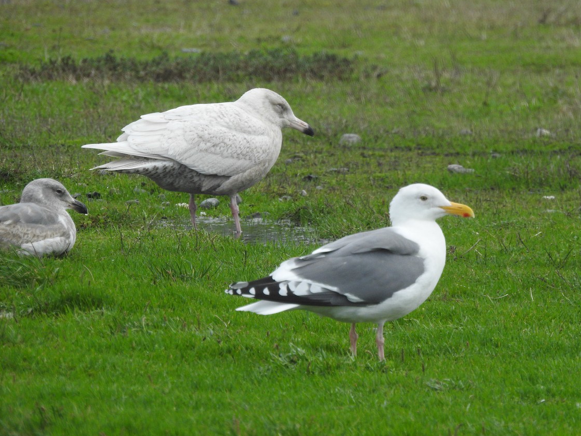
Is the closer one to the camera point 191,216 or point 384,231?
point 384,231

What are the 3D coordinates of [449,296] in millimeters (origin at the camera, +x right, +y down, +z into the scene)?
(1463, 726, 13509)

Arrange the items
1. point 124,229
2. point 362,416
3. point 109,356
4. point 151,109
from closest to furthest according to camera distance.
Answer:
1. point 362,416
2. point 109,356
3. point 124,229
4. point 151,109

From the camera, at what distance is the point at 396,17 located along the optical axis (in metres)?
49.4

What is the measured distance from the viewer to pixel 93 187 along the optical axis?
2007cm

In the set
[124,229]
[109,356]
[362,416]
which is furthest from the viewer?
[124,229]

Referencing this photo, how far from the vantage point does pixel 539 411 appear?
898 cm

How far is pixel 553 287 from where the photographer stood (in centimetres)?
1377

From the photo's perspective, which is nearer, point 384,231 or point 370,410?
point 370,410

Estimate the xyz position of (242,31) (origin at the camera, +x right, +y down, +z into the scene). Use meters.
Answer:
(-1.47, -5.75, 45.21)

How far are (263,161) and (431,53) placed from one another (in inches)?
901

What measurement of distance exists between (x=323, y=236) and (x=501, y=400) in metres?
8.42

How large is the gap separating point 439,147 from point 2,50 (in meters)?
13.6

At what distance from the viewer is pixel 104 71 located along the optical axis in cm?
3312

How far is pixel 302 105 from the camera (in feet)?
102

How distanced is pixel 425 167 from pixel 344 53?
15.8 meters

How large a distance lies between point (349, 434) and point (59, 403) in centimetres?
177

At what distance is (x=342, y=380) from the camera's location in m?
9.68

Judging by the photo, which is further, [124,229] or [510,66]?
[510,66]

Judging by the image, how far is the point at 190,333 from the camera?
1095 cm

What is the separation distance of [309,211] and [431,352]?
26.5 ft

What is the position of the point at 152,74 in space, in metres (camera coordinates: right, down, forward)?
(-3.13, -3.25, 33.30)

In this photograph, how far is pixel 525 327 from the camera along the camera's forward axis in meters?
11.9
